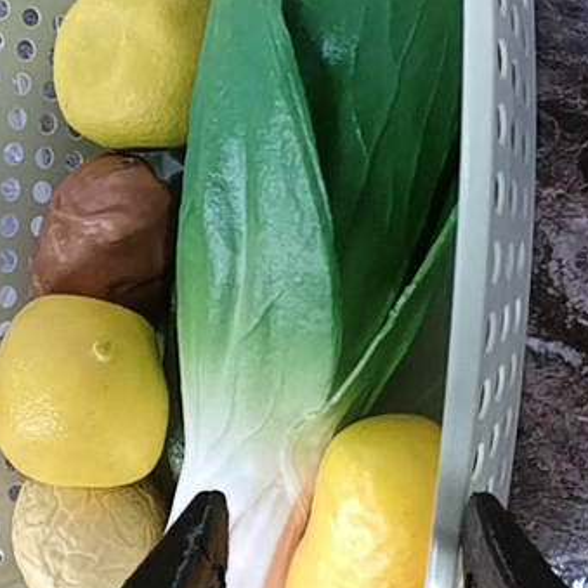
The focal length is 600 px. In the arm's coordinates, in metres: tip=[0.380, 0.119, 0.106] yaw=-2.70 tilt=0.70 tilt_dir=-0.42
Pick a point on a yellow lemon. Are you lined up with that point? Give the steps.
Yellow lemon: pixel (78, 401)
Spot straight below the gripper: (414, 468)
Gap right in the image ≈ -0.109 m
Gap up in the image ≈ 0.001 m
Image right, in the arm's axes = (cos(yaw), sin(yaw)) = (cos(-2.70), sin(-2.70)) = (-0.904, -0.427)
Image up, in the arm's axes = (-sin(yaw), cos(yaw)) = (0.427, -0.904)
Move = gap right · image right + gap up · image up = -0.109 · (-0.904, -0.427) + 0.001 · (0.427, -0.904) = (0.099, 0.046) m
Goal = tip + move = (0.380, 0.119) + (0.099, 0.046) = (0.479, 0.165) m
Length of the move = √(0.099² + 0.046²) = 0.109 m
Lined up (within 0.02 m)? 0.109 ≥ 0.02, so no
